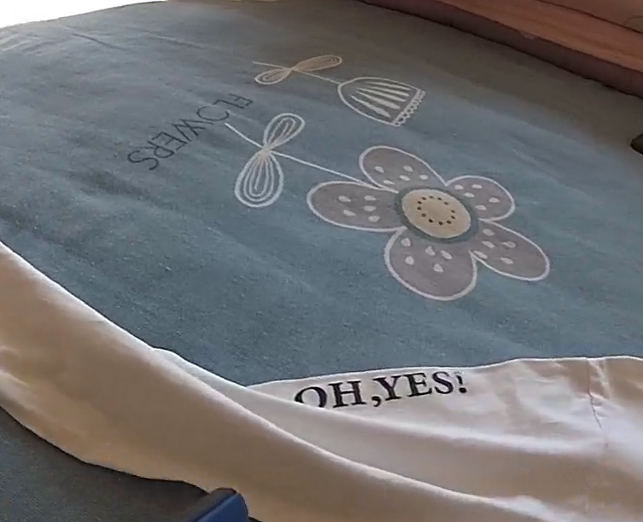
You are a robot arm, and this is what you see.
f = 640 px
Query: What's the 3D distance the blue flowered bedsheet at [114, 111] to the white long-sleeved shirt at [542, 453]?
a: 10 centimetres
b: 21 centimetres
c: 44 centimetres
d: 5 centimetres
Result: c: 44 centimetres
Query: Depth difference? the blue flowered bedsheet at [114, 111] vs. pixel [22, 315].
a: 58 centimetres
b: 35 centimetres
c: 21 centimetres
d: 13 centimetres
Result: c: 21 centimetres
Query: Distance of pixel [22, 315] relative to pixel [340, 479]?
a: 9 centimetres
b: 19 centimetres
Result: b: 19 centimetres
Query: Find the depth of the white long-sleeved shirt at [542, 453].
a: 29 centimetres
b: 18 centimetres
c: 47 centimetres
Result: a: 29 centimetres
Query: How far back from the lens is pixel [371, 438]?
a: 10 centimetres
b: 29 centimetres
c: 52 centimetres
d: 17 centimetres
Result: b: 29 centimetres
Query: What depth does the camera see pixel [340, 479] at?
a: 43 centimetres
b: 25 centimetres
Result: b: 25 centimetres
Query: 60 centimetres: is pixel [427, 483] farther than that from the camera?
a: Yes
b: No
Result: b: No
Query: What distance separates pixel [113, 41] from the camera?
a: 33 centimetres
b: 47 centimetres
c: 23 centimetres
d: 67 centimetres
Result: d: 67 centimetres
